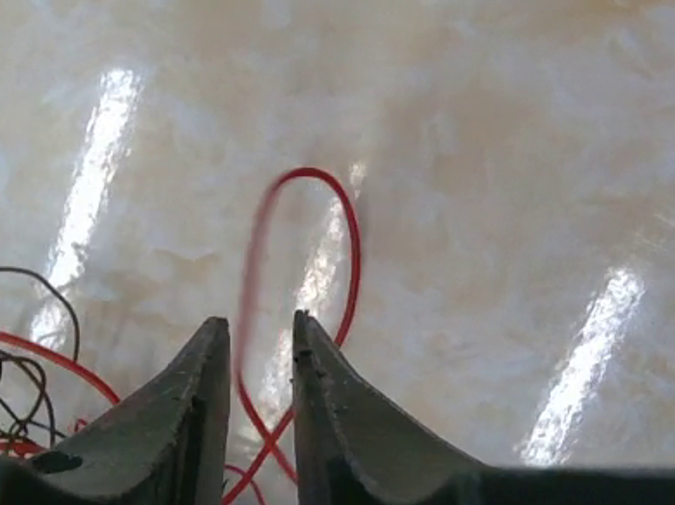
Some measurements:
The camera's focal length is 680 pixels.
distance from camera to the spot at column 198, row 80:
10.0 in
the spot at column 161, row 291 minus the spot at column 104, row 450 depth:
7.7 in
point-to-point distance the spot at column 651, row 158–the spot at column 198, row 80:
6.5 in
